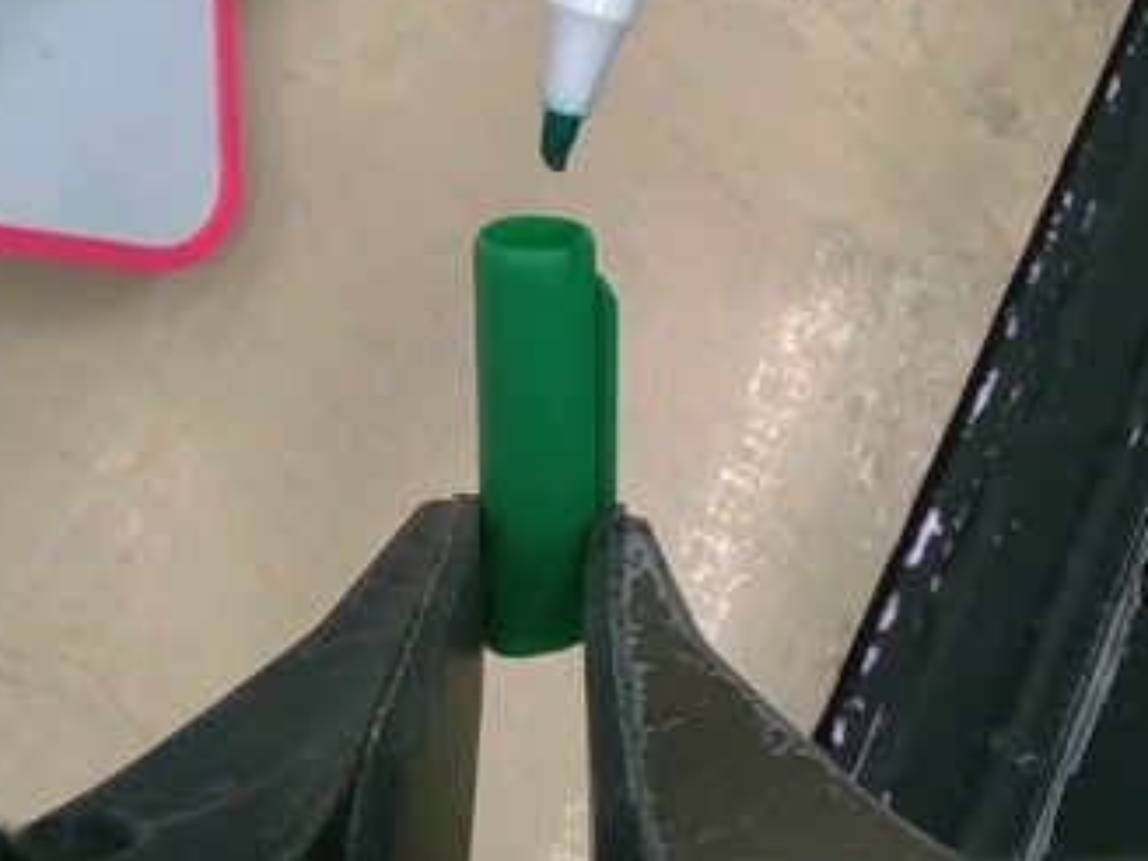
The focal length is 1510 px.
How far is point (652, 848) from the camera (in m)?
0.072
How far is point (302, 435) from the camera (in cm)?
37.0
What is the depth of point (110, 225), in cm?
32.8
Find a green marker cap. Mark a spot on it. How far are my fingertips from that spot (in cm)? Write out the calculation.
Where the fingertips would meet: pixel (533, 544), depth ≈ 14.8 cm
Green marker cap: pixel (544, 299), depth ≈ 13.2 cm
Ahead = object depth − fingertip depth = 13.2 − 14.8 = -1.6 cm
Right of the fingertips ≈ 0.2 cm
Down from the fingertips ≈ -2.4 cm
Straight-line distance = √(ahead² + right² + down²) = √((-1.6)² + 0.2² + (-2.4)²) = 2.9 cm
